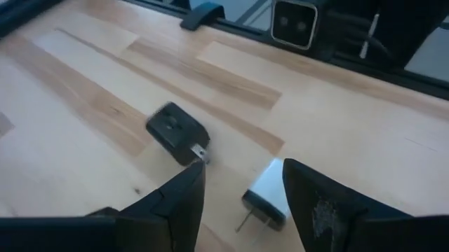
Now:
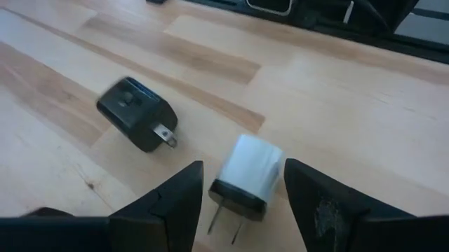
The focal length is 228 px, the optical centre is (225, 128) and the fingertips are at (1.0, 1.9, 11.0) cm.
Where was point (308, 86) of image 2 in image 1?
[322, 114]
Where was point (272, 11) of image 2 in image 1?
[294, 45]
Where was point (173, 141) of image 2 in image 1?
[207, 159]
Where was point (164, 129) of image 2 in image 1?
[200, 148]
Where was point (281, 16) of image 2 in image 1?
[302, 50]
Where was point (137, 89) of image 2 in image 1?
[180, 114]
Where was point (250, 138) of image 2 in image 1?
[276, 160]
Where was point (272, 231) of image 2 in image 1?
[288, 241]
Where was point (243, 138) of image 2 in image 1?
[274, 161]
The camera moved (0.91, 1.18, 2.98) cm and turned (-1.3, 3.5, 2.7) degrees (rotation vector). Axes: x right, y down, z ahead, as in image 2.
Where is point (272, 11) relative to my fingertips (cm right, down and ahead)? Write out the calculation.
In image 1: (294, 45)
Lens distortion: small
With the camera's turn undone = (294, 45) rotated by (1.3, -3.5, -2.7) degrees = (276, 38)
Parallax in y = 38 - 11 = 27 px
Pixels from centre = 38 - 128 = -90 px
Depth = (focal length * move down - pixels from centre * move ahead) / parallax = (228 * 1.18 - (-90) * 2.98) / 27 = (269.04 - (-268.2)) / 27 = 537.24 / 27 = 19.9 cm
Right of the camera = (x - centre x) * depth / focal length = (272 - 225) * 19.9 / 228 = 4.1 cm
Down from the camera = (y - centre y) * depth / focal length = (11 - 128) * 19.9 / 228 = -10.2 cm
Offset = (right, down, depth) - fingertips = (4.1, -10.2, 19.9) - (1.0, 1.9, 11.0) = (3.1, -12.1, 8.9) cm
If I closed now, would that point be between the fingertips? no
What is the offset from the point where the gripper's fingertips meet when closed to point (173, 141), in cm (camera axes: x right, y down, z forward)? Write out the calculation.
In image 1: (207, 159)
Lens distortion: small
With the camera's turn undone = (207, 159) rotated by (1.3, -3.5, -2.7) degrees = (194, 155)
Parallax in x = 194 - 173 = 21 px
Pixels from centre = 194 - 225 = -31 px
Depth = (focal length * move right - pixels from centre * move ahead) / parallax = (228 * 0.91 - (-31) * 2.98) / 21 = (207.48 - (-92.38)) / 21 = 299.86 / 21 = 14.3 cm
Right of the camera = (x - centre x) * depth / focal length = (173 - 225) * 14.3 / 228 = -3.3 cm
Down from the camera = (y - centre y) * depth / focal length = (141 - 128) * 14.3 / 228 = 0.8 cm
Offset = (right, down, depth) - fingertips = (-3.3, 0.8, 14.3) - (1.0, 1.9, 11.0) = (-4.3, -1.1, 3.3) cm
If I closed now, would that point be between the fingertips? no
